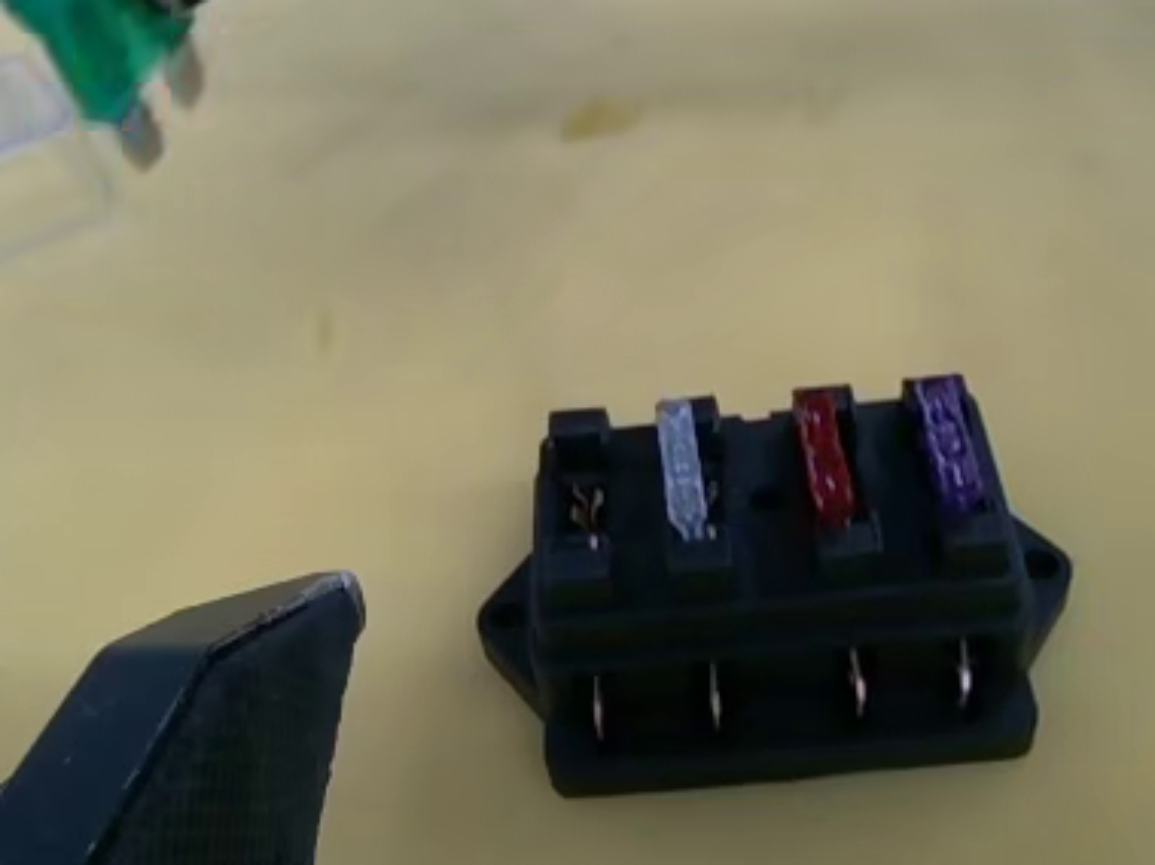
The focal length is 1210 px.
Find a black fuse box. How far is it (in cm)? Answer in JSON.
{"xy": [836, 619], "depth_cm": 14.4}
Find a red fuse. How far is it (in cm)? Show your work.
Location: (830, 482)
Opposite edges: (812, 391), (839, 528)
Apparent span = √((839 − 812)² + (528 − 391)²) = 140 px
Real span ≈ 1.7 cm
Distance from the camera = focal length × real span ÷ apparent span = 1210 × 1.7 ÷ 140 = 14.7 cm
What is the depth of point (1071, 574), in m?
0.158
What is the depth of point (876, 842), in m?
0.149
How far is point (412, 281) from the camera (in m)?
0.221
